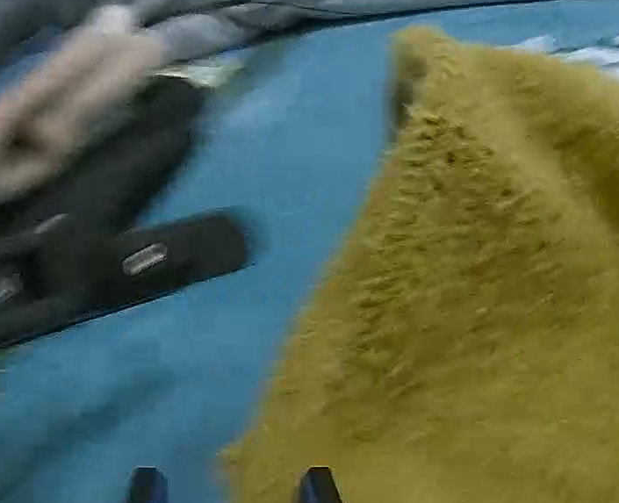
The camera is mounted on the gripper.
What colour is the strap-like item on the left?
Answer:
The strap-like item is black or very dark grey.
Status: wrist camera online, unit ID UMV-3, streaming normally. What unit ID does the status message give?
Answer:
The unit ID is UMV-3.
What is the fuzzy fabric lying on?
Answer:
The fuzzy fabric is lying on a blue surface.
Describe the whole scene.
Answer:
A large piece of fuzzy, mustard-coloured fabric covers much of the right side of a blue surface. On the left is a blurry dark item with a strap-like end, with something beige above it and grey fabric along the top. Two dark gripper tips show at the bottom edge.
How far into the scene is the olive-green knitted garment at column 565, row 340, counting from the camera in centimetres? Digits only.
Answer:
14.6
